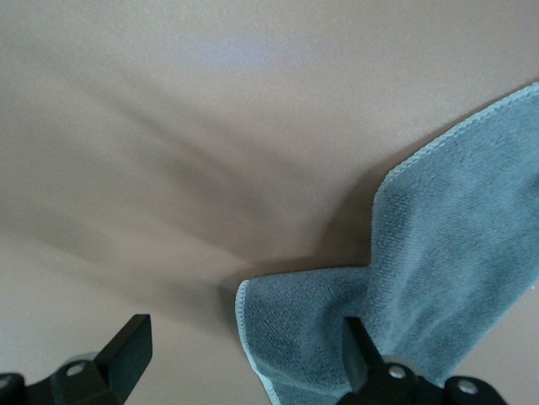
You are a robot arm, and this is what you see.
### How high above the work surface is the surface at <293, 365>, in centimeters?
3 cm

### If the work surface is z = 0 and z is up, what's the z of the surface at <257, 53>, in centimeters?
0 cm

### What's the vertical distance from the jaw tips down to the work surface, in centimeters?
4 cm

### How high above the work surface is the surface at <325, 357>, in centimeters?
3 cm

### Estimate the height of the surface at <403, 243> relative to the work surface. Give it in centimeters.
2 cm

